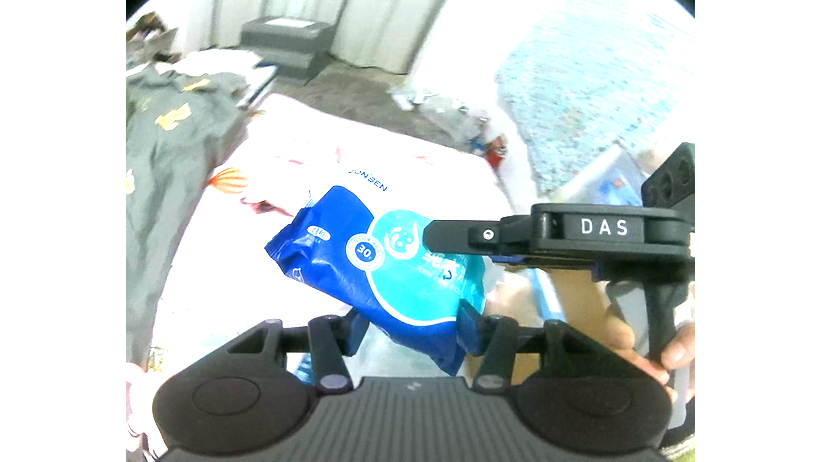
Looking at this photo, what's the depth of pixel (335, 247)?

about 0.12 m

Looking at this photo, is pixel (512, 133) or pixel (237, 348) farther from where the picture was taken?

pixel (512, 133)

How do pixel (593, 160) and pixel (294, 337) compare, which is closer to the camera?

pixel (294, 337)

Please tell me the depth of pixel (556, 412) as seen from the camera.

about 0.04 m

